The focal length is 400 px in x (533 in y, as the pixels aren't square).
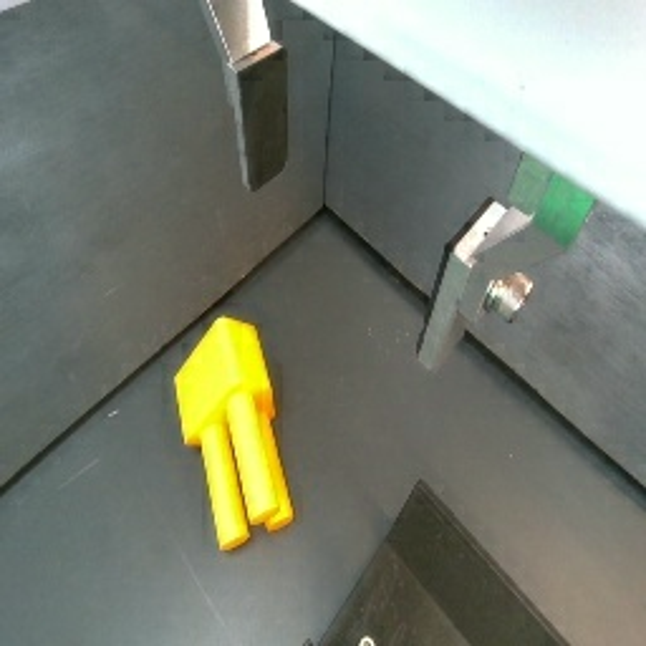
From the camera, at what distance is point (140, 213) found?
1.037 ft

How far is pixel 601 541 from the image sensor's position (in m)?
0.267

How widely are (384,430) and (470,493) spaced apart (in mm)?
69

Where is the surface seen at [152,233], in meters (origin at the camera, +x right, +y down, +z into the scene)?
(-0.133, -0.057, 0.322)

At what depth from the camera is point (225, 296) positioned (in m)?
0.365

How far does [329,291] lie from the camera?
0.368 meters

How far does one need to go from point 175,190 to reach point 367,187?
176 millimetres

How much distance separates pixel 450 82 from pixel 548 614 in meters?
0.274

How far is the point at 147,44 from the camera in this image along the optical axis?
0.313 meters

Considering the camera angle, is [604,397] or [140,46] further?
[140,46]

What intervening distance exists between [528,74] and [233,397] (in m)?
0.220

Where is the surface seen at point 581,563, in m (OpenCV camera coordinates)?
(0.177, 0.119, 0.261)

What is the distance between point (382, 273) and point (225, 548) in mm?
226

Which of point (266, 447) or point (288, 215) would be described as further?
point (288, 215)

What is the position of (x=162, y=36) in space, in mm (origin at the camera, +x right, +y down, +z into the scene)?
(-124, -176, 318)

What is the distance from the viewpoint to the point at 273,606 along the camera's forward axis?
25.0 cm

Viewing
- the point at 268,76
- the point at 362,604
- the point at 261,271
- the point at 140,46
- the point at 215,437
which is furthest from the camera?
the point at 261,271

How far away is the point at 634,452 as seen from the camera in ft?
0.909

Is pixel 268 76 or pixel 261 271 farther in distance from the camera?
pixel 261 271

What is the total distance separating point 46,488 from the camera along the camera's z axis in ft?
0.934

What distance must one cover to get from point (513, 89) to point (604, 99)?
0.041ft

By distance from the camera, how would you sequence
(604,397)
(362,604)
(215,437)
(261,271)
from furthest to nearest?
(261,271), (604,397), (215,437), (362,604)

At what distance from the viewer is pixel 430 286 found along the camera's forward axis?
0.351m
